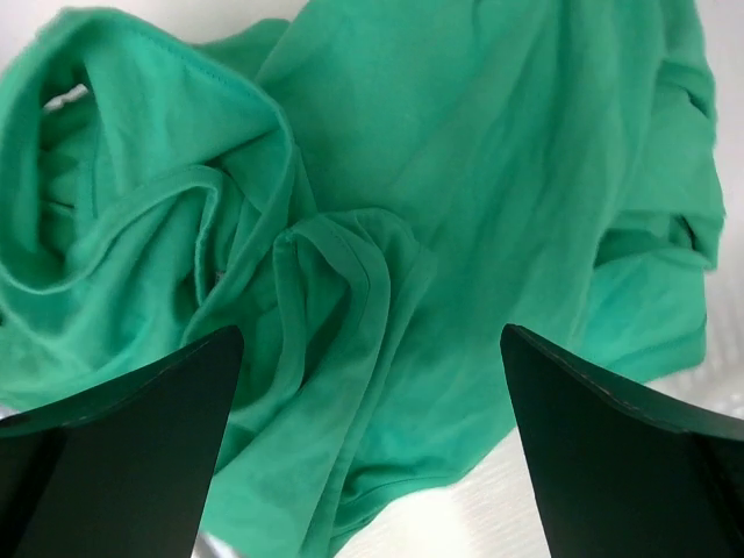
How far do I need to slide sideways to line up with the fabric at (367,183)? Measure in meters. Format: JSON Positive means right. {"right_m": -0.001}
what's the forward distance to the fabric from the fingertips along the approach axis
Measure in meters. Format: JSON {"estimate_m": 0.073}
